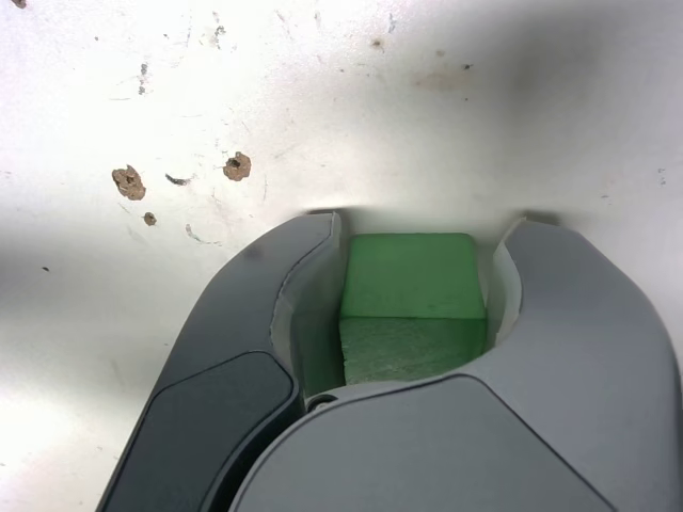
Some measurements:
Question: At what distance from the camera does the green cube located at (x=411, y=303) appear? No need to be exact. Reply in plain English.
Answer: The depth is 4 in.

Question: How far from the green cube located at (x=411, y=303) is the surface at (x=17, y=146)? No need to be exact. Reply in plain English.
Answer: ~5 in

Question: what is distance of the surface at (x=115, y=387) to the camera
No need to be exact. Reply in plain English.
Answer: It's roughly 9 in from the lens.

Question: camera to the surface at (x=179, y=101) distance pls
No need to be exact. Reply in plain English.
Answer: 5 in, roughly.

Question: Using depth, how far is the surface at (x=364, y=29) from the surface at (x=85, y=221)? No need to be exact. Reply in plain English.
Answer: About 5 in, straight-line.

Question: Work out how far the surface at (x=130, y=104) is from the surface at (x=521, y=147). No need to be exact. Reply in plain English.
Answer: ~5 in

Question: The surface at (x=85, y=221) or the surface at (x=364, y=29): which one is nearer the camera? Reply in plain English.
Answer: Pretty sure it's the surface at (x=364, y=29).

